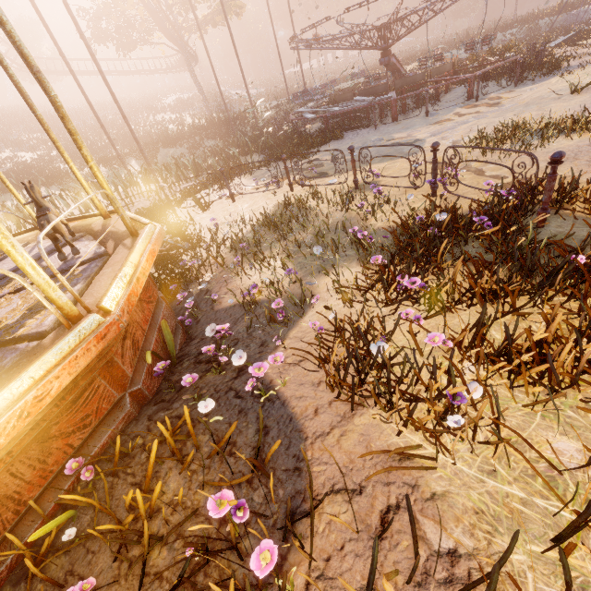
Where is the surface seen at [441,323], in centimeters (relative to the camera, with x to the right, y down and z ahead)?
(157, 30, 316)

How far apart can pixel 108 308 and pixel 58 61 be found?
221 ft

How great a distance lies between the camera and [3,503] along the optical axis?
204 centimetres

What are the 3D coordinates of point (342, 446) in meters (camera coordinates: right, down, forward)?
(0.35, 1.13, 2.22)

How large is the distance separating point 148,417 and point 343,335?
2101 millimetres

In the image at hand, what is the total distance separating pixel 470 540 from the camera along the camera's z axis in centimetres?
143

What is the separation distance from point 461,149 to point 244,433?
27.7 ft

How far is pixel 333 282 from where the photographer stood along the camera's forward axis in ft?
14.9

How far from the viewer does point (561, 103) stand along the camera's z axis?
8.33m

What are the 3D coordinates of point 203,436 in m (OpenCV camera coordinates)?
(-0.80, 1.22, 2.57)

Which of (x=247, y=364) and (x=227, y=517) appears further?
(x=247, y=364)

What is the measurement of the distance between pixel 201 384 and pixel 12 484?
154 cm

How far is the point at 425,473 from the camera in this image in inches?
71.4

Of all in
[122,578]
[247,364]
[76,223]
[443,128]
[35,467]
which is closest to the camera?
[122,578]

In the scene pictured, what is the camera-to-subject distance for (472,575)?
132cm

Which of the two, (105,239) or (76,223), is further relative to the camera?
(76,223)

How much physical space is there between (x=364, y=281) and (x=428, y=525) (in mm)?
2941

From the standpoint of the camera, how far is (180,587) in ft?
5.63

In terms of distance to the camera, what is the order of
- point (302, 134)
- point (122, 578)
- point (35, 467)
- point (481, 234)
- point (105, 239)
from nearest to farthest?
point (122, 578) → point (35, 467) → point (481, 234) → point (105, 239) → point (302, 134)

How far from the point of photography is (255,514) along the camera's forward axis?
1952 millimetres

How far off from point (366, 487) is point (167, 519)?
54.9 inches

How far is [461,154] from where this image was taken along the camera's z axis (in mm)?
7195

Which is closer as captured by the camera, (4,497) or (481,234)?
(4,497)
